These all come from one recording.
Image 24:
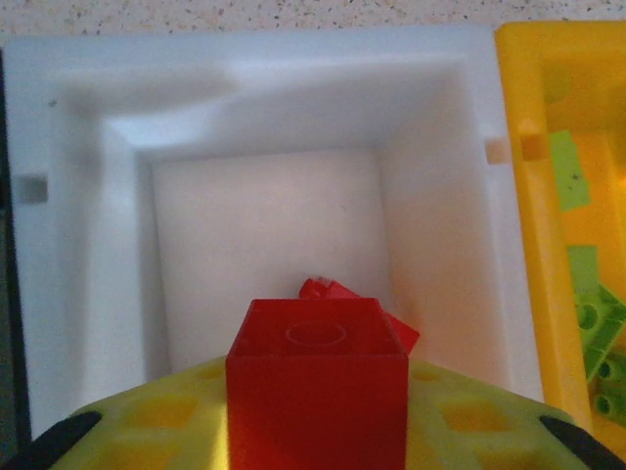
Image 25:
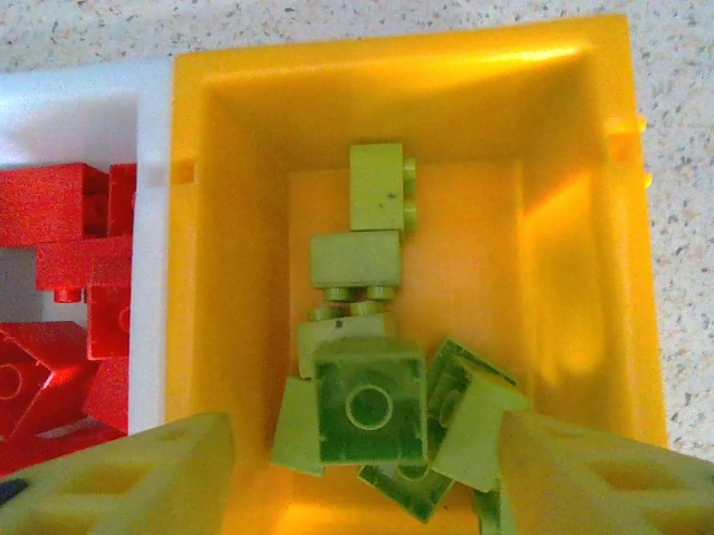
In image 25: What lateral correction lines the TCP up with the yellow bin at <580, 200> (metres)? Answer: Right by 0.058 metres
